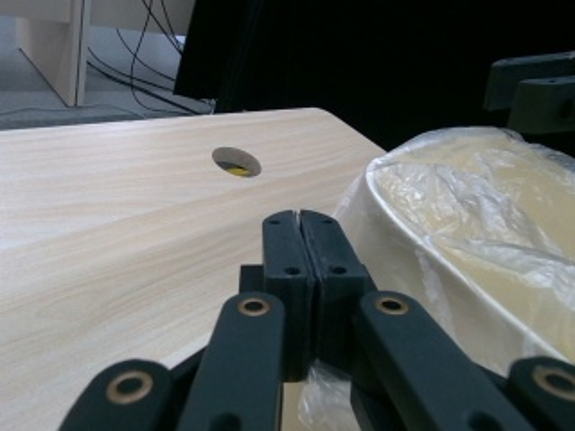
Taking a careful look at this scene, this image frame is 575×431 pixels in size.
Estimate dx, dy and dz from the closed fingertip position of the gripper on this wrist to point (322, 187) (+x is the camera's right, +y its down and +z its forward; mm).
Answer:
(32, -36, 286)

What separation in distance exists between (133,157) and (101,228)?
3.66 inches

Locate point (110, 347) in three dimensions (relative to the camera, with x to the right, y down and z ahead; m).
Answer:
(-0.089, 0.066, 0.191)

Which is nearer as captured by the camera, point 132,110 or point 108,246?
point 108,246

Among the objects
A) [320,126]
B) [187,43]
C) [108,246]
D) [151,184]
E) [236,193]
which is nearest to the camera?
[108,246]

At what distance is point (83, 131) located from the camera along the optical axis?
31.8 centimetres

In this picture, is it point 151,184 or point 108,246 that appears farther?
point 151,184

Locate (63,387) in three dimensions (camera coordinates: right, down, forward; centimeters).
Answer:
(-10.1, 7.7, 16.8)

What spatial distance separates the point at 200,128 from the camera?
0.400 metres

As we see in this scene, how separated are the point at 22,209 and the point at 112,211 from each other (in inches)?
2.09

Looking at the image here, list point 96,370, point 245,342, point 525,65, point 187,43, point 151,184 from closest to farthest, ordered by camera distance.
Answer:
point 245,342, point 96,370, point 525,65, point 151,184, point 187,43

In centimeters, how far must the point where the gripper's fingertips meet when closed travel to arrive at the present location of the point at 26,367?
14.6

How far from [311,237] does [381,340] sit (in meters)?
0.037

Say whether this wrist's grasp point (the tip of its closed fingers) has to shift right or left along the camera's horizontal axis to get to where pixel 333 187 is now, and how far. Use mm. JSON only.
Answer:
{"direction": "right", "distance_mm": 44}

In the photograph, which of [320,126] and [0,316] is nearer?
[0,316]

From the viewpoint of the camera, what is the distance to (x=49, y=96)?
147.8 centimetres

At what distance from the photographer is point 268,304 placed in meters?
0.073

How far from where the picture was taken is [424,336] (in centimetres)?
6.5

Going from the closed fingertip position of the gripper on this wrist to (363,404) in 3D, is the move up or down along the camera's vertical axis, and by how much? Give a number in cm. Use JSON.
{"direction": "down", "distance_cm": 2.8}

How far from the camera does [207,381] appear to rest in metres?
0.053

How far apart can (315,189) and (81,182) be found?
21.3cm

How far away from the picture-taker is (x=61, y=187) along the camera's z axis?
260mm

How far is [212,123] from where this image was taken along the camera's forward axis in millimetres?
420

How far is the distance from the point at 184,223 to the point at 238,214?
4.8 centimetres

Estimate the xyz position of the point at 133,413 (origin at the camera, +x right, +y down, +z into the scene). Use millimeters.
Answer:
(-20, 26, 50)

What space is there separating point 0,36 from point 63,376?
6.983 feet

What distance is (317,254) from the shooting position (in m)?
0.089
